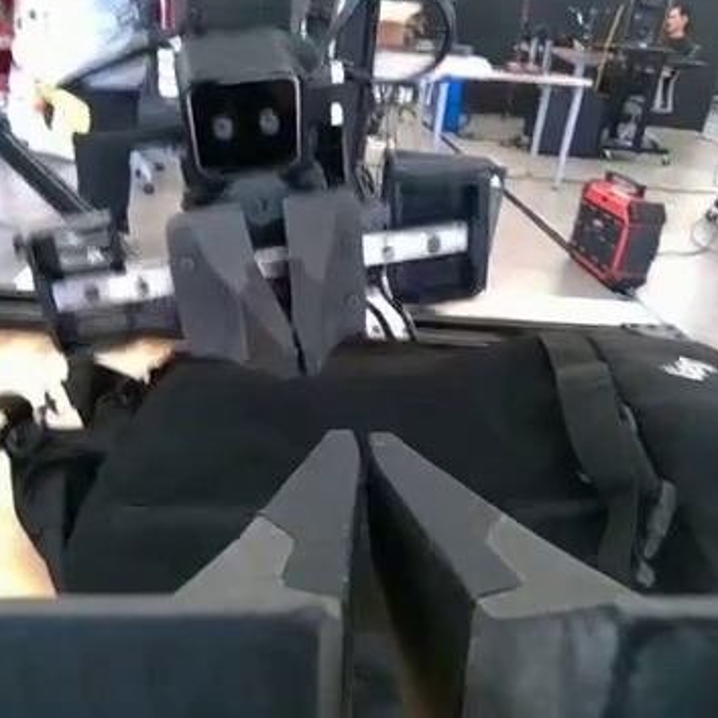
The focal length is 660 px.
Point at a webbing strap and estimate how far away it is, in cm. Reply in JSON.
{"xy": [601, 432], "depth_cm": 31.8}
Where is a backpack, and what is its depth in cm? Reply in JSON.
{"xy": [682, 460], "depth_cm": 30.2}
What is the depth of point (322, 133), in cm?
28.1
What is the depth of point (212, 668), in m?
0.034
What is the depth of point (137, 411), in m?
0.432
